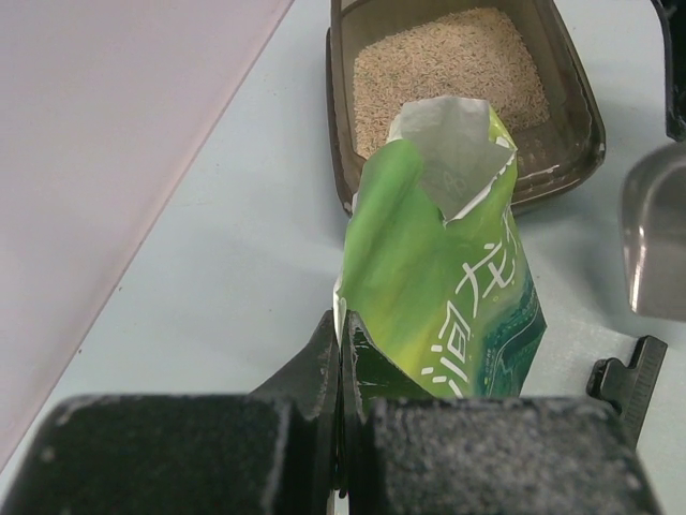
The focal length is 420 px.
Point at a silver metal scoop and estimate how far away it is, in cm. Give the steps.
Position in the image: (654, 197)
Endpoints: (653, 152), (653, 317)
Apparent span = 317 - 152 = 165 px
True span ≈ 13.4 cm
Depth = focal length * true span / apparent span = 420 * 13.4 / 165 = 34.1 cm
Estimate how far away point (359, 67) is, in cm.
58.2
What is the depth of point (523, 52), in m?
0.503
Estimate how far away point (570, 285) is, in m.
0.395
